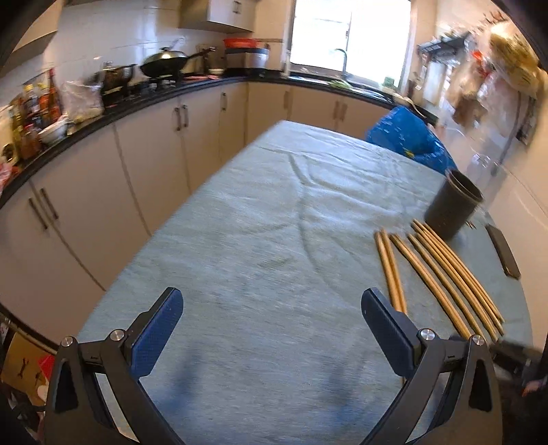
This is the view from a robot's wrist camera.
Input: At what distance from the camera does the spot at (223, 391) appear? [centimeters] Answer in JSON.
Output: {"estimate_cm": 12.2}
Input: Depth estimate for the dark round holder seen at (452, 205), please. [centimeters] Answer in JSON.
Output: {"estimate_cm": 23.3}
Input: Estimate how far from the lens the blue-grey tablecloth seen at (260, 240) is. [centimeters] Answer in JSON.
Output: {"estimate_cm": 23.6}
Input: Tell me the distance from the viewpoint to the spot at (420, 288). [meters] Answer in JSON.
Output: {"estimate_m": 0.204}
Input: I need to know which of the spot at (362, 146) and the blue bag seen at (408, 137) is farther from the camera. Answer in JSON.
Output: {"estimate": "blue bag seen at (408, 137)"}
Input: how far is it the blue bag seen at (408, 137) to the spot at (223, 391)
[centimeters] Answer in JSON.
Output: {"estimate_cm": 96.9}
